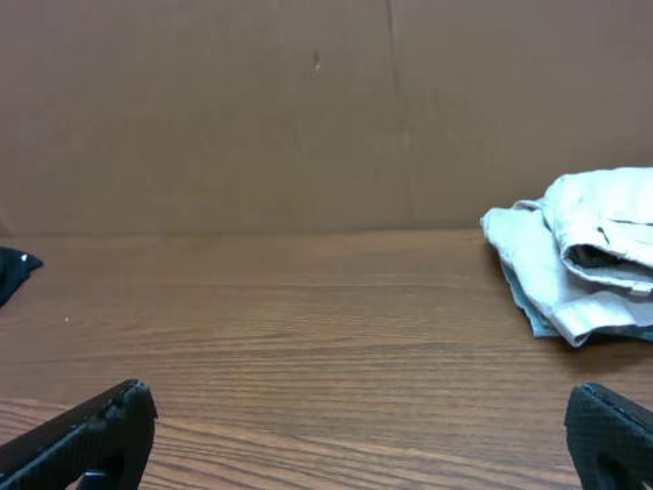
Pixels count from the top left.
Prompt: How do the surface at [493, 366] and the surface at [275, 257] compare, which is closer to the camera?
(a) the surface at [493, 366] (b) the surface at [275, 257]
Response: a

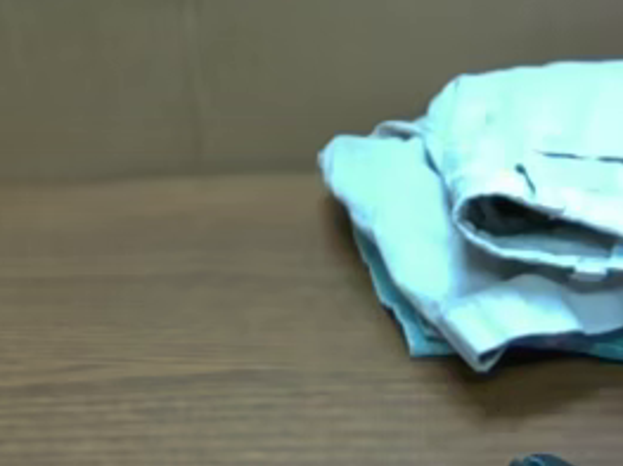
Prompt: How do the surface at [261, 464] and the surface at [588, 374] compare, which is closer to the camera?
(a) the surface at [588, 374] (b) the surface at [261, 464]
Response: b

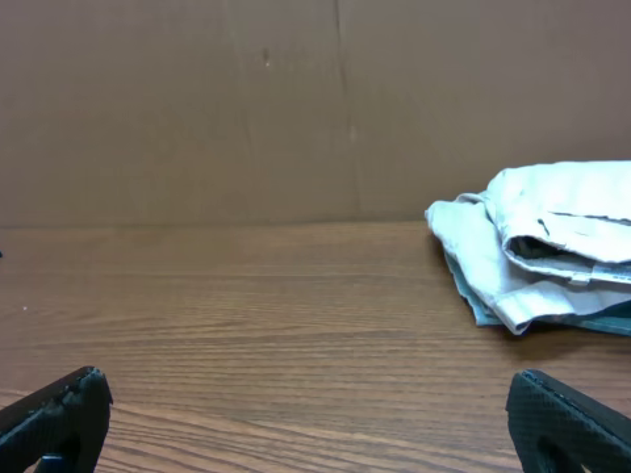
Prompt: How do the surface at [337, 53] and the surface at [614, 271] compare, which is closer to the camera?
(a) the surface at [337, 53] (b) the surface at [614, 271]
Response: b

